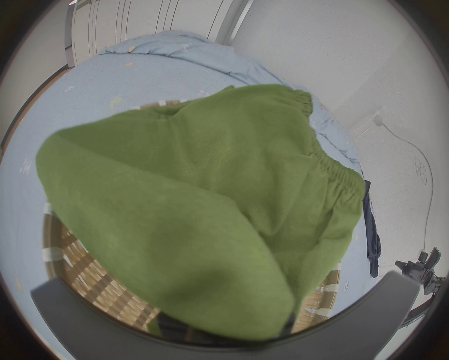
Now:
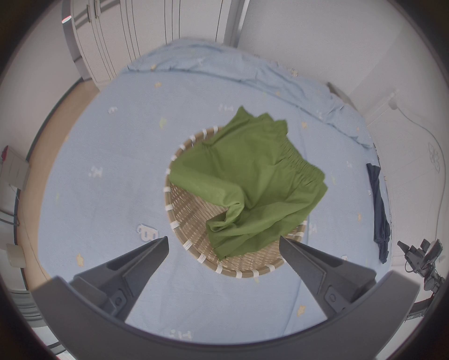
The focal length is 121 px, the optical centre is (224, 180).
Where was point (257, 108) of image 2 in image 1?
hidden
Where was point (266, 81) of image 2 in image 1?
[257, 78]
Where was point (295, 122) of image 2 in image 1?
hidden
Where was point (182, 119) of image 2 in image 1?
[144, 98]
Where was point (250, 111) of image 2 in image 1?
hidden
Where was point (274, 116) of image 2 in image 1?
hidden
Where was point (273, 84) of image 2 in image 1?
[266, 82]
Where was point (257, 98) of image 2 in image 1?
hidden
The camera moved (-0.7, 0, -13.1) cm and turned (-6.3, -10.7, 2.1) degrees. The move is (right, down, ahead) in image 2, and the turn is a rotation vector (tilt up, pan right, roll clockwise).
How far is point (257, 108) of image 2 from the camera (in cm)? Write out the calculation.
Same point in image 1: hidden, so can't triangulate
Depth by eye ≈ 39.2 cm
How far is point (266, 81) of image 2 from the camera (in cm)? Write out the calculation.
Same point in image 1: (257, 78)
Lens distortion: too large to triangulate
Depth by eye ≈ 43.6 cm
